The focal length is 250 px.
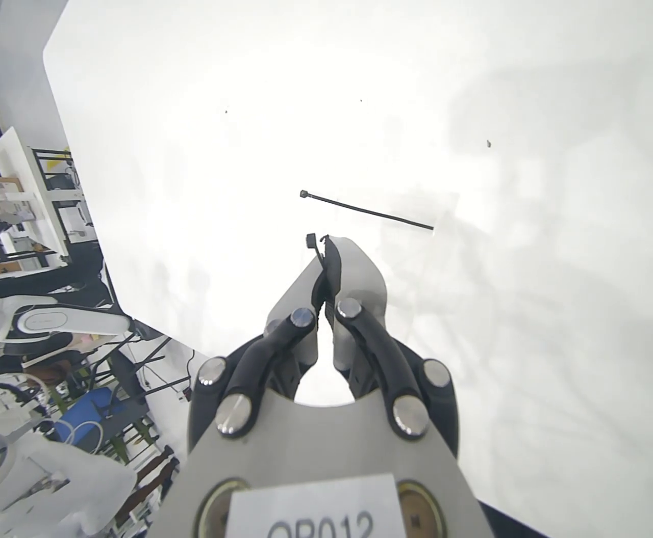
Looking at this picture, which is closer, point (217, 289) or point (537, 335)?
point (537, 335)

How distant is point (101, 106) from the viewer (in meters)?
0.377

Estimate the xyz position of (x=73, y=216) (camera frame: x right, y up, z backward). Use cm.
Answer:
(-288.6, 44.5, -252.6)

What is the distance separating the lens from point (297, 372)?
76 millimetres

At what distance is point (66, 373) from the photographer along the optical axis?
2.009 metres

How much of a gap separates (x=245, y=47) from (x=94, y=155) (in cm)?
44.9

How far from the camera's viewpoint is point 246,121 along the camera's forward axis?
0.231 meters

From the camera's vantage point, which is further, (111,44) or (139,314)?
(139,314)

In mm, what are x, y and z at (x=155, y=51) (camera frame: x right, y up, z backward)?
(-210, 246, -272)

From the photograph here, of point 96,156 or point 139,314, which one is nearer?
point 96,156

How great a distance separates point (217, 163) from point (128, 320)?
2019mm

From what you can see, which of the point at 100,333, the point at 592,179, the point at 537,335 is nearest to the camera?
the point at 592,179

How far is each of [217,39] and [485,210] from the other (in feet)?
0.945

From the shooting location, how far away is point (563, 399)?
0.497 ft

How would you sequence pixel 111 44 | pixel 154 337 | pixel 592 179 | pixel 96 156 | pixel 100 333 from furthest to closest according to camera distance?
pixel 154 337 > pixel 100 333 > pixel 96 156 > pixel 111 44 > pixel 592 179

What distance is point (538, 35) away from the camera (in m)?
0.118

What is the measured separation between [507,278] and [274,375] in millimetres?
159

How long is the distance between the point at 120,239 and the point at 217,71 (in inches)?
17.76

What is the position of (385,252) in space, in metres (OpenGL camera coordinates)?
(0.047, 0.003, -0.191)

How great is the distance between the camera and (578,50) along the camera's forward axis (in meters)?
0.112

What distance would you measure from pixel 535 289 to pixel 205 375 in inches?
7.24

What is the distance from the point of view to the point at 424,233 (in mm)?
172

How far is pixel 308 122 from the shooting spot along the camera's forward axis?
0.649ft
